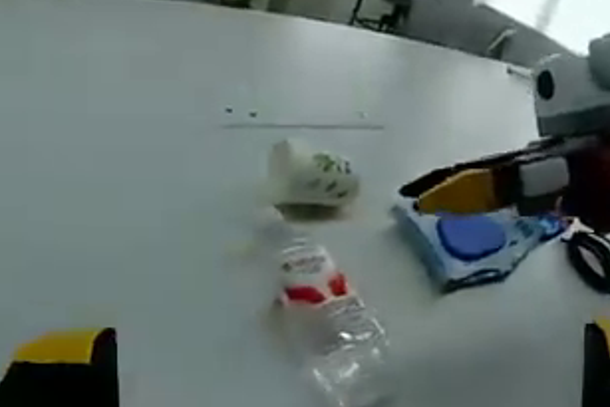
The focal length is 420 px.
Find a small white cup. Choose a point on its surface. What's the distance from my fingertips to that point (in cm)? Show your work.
Where the fingertips would meet: at (343, 308), depth ≈ 12.4 cm
Small white cup: at (306, 177), depth ≈ 39.6 cm
Ahead = object depth − fingertip depth = 39.6 − 12.4 = 27.2 cm
Right of the fingertips ≈ -4.0 cm
Down from the fingertips ≈ -2.2 cm
Straight-line distance = √(ahead² + right² + down²) = √(27.2² + (-4.0)² + (-2.2)²) = 27.6 cm
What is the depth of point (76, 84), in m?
0.471
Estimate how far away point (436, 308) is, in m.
0.364
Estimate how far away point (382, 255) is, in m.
0.407
